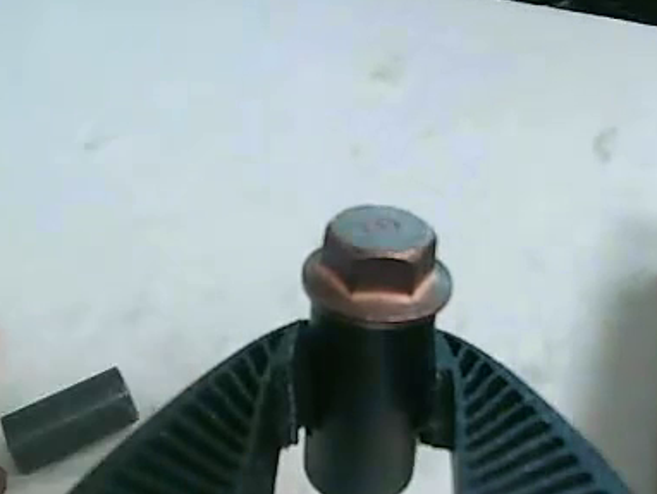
How far back from the lens is the spot at (561, 133)?
A: 338 millimeters B: 197 millimeters
=> A
In this picture, how far from the camera is the spot at (4, 475)?
A: 225 millimeters B: 36 millimeters C: 66 millimeters D: 122 millimeters
=> A
Of the two, the spot at (174, 176) and the spot at (656, 351), which one is farther back?
A: the spot at (656, 351) B: the spot at (174, 176)
=> B
Estimate how far from the lens the spot at (305, 133) is.
A: 205 millimeters B: 344 millimeters
=> B
So how far away from us is the spot at (162, 241) in this picture?
A: 298 millimeters B: 454 millimeters C: 691 millimeters D: 196 millimeters
=> A
Q: distance between the spot at (325, 31) and the spot at (656, 351)?
A: 52 millimeters B: 113 millimeters C: 24 millimeters D: 243 millimeters
=> D
